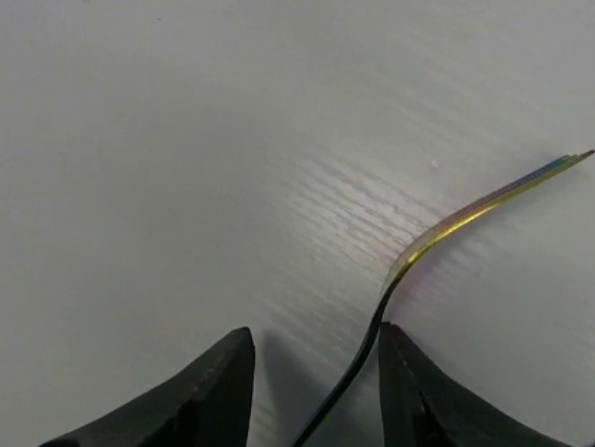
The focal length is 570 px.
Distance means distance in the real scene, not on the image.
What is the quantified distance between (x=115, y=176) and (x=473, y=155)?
0.103 metres

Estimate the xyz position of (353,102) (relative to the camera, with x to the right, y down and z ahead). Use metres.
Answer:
(0.015, -0.032, 0.155)

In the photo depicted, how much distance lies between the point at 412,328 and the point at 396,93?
62mm

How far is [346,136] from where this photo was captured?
15.4cm

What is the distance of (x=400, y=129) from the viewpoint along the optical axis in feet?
0.492

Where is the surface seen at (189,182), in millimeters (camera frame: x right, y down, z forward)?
(-30, -11, 166)

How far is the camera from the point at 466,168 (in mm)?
144

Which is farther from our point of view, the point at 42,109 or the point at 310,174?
the point at 42,109

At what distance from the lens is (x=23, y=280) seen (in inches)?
7.01

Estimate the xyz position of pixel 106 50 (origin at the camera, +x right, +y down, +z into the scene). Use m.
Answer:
(-0.058, -0.052, 0.180)

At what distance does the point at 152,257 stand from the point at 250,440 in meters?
0.059

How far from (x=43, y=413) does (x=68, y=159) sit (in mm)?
77

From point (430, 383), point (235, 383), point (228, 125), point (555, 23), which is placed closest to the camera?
point (430, 383)

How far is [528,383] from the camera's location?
132mm

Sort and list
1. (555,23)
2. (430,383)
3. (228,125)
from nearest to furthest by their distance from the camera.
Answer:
1. (430,383)
2. (555,23)
3. (228,125)

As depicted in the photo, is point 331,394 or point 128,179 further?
point 128,179

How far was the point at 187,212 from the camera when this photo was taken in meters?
0.165

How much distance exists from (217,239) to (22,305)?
6.7 cm

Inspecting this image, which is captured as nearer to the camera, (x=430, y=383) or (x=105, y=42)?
(x=430, y=383)

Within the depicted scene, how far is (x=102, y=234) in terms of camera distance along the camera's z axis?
17.2 centimetres

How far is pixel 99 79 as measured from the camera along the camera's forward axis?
0.179 m

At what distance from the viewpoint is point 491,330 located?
0.137m

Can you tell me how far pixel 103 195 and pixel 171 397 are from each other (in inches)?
3.71
